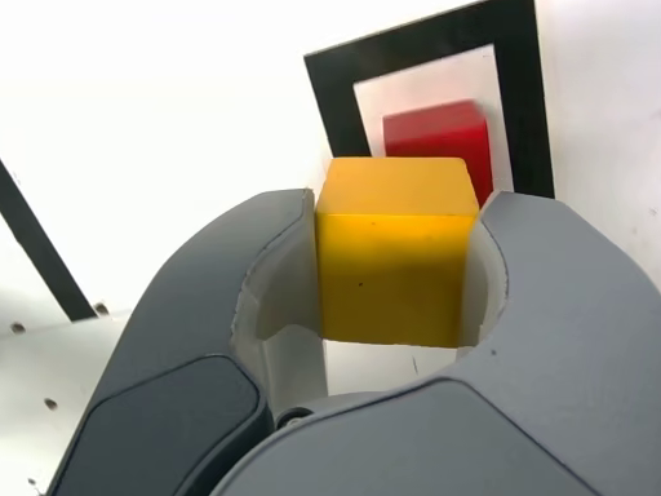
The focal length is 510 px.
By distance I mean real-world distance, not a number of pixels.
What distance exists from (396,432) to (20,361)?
35.2 cm

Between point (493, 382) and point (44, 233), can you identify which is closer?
point (493, 382)

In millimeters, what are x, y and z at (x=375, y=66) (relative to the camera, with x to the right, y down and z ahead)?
(20, -80, 222)

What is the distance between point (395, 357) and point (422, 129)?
0.486ft

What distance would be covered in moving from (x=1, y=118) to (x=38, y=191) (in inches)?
1.61

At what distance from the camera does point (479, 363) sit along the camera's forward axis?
0.218ft

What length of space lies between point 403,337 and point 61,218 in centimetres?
22.9

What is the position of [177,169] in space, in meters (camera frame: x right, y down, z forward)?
(-0.078, -0.040, 0.253)

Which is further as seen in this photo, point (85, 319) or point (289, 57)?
point (85, 319)

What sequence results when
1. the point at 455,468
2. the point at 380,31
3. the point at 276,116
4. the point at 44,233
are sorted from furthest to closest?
1. the point at 44,233
2. the point at 276,116
3. the point at 380,31
4. the point at 455,468

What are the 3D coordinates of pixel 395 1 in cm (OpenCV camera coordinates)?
(2.7, -10.3, 20.9)

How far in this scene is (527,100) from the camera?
22.4cm

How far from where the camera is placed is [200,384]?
7.1 cm

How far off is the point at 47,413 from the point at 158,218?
0.20 m

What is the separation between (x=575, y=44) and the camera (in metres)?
0.21

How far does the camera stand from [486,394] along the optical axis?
0.205ft

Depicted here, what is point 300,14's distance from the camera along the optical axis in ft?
0.70

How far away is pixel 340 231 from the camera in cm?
11.2

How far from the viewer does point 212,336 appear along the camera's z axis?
0.08m

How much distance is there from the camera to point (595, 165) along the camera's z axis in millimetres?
236

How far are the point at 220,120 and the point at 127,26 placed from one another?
58 millimetres

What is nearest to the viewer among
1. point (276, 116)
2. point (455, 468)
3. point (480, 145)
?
point (455, 468)
